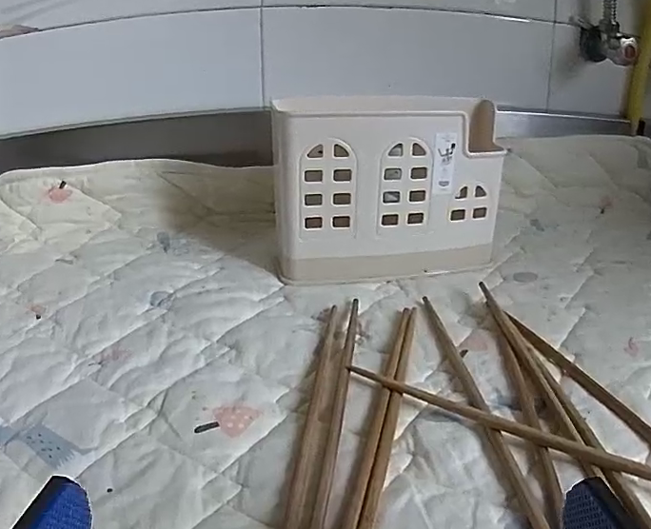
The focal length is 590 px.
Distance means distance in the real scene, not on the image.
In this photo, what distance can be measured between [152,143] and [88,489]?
15.44 inches

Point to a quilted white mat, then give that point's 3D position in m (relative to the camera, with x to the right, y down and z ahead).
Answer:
[150,369], at (-0.116, 0.068, 0.373)

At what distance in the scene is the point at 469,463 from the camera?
298 mm

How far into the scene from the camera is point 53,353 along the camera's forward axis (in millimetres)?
388

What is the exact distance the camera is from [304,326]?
42.4 centimetres

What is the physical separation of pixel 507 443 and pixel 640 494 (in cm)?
8.3

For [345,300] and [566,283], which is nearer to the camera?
[345,300]

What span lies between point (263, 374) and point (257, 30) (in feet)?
1.222

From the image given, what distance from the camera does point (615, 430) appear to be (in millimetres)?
316

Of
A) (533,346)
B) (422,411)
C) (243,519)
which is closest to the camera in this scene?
(243,519)

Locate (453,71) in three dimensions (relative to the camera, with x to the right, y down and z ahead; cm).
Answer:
(14.1, -21.7, 62.1)

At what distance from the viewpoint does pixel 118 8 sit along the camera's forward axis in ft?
1.753

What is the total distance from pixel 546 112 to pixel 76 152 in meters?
0.531

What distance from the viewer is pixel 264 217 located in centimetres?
60.9

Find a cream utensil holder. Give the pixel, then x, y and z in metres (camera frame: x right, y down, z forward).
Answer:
(384, 188), at (0.046, -0.060, 0.461)

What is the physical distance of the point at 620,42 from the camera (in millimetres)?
556

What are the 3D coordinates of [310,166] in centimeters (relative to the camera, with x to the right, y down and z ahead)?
(-1.1, -7.5, 44.5)

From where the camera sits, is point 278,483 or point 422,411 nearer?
point 278,483

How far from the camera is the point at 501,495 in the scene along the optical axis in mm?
279
